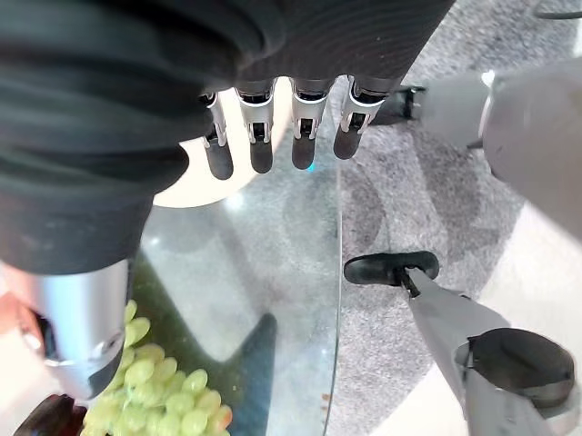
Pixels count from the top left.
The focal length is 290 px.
Pixel (468,348) vs pixel (491,35), which is nearer the lens? Tell me briefly.

Looks like pixel (468,348).

Can you tell me which is farther away, pixel (25,192) or pixel (231,186)? Answer in a sentence.

The farther one is pixel (231,186).

Camera-to-pixel (527,249) range (inches)? Answer in a sentence.

I'd estimate 24.9 in.

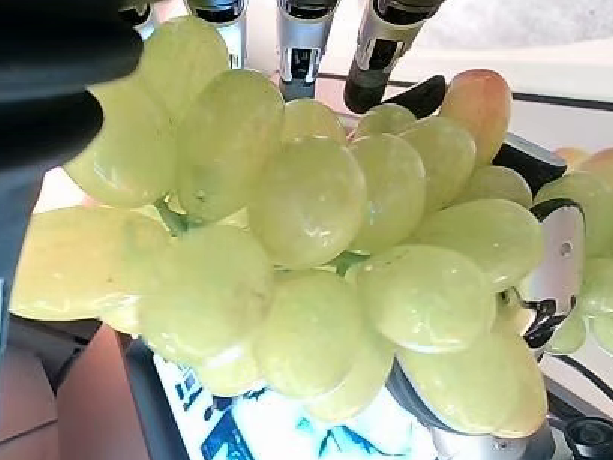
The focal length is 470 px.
Pixel (511,364) vs pixel (194,357), which is nearer the lens? Tell me briefly.

Looks like pixel (194,357).

Can you tell me which is farther away, pixel (206,291) or pixel (501,385)? Answer in a sentence.

The farther one is pixel (501,385).

Camera-to-pixel (138,159) range (inches)? Answer in a sentence.

I'd estimate 3.5 in.

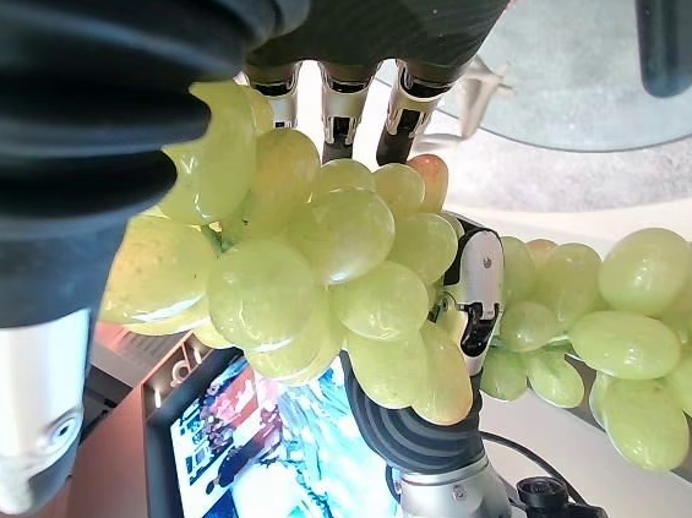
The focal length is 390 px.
Pixel (38,494) vs pixel (368,414), which is nearer the lens? Tell me briefly.

Looks like pixel (38,494).

Can you tell me which is farther away, pixel (347,37) or pixel (36,246)? Answer in a sentence.

The farther one is pixel (347,37).

Camera-to-pixel (277,374) range (inches)? Answer in a sentence.

I'd estimate 3.9 in.

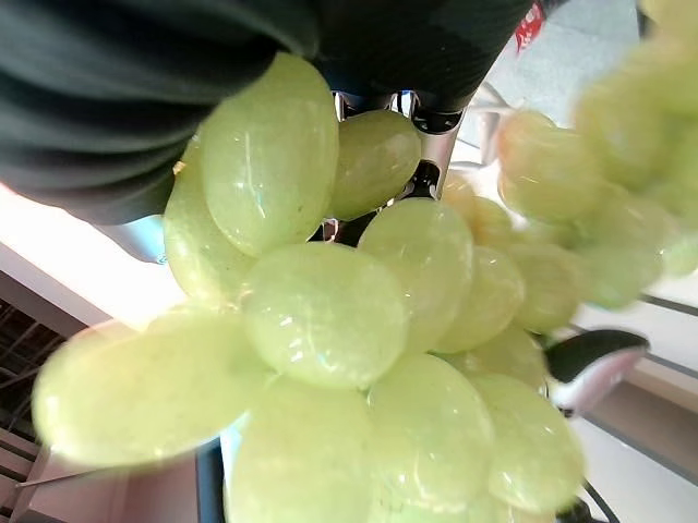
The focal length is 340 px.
Can you tell me which is farther away, pixel (461,114) or pixel (303,268)? Answer in a sentence.

The farther one is pixel (461,114).

Camera-to-pixel (682,191) range (inches)? Answer in a sentence.

I'd estimate 4.0 in.

